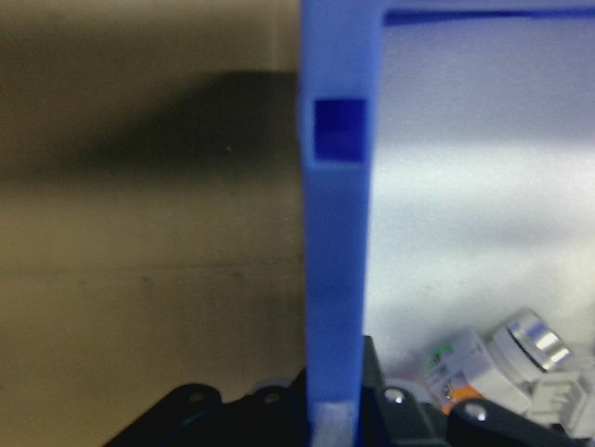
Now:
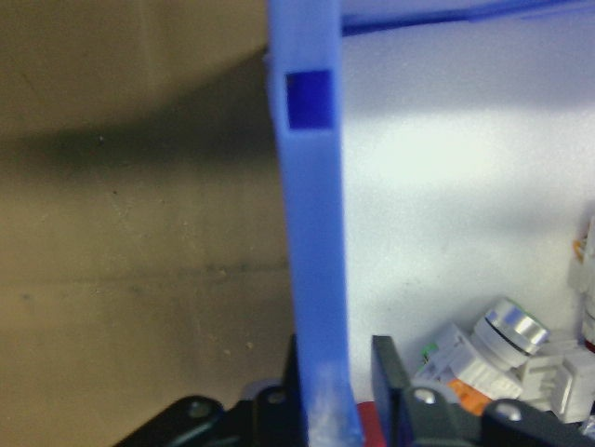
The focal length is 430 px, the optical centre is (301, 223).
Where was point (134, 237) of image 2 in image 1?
[244, 230]
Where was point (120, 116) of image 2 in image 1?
[246, 130]
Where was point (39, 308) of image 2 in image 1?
[159, 288]
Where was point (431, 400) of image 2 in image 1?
on the gripper
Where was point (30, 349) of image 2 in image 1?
[146, 324]
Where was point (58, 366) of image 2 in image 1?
[167, 339]
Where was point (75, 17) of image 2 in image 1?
[221, 51]
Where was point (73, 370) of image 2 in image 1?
[180, 342]
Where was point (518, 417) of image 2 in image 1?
on the gripper
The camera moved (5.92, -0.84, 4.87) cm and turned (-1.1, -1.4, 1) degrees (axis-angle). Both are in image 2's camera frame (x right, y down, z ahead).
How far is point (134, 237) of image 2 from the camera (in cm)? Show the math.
Same point in image 1: (244, 230)
Lens distortion: small
With the camera's turn undone = (244, 230) rotated by (1.1, 1.4, -1) degrees = (255, 223)
Shift in x = 255 - 134 = 121 px
Pixels from centre = 255 - 301 = -46 px
Depth = (focal length · move right - pixels from centre · move ahead) / shift = (430 · 5.92 - (-46) · 4.87) / 121 = (2545.6 - (-224.02)) / 121 = 2769.62 / 121 = 22.9 cm
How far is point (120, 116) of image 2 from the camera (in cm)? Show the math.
Same point in image 1: (246, 130)
Lens distortion: small
With the camera's turn undone = (246, 130) rotated by (1.1, 1.4, -1) degrees = (255, 122)
Shift in x = 255 - 120 = 135 px
Pixels from centre = 255 - 301 = -46 px
Depth = (focal length · move right - pixels from centre · move ahead) / shift = (430 · 5.92 - (-46) · 4.87) / 135 = (2545.6 - (-224.02)) / 135 = 2769.62 / 135 = 20.5 cm
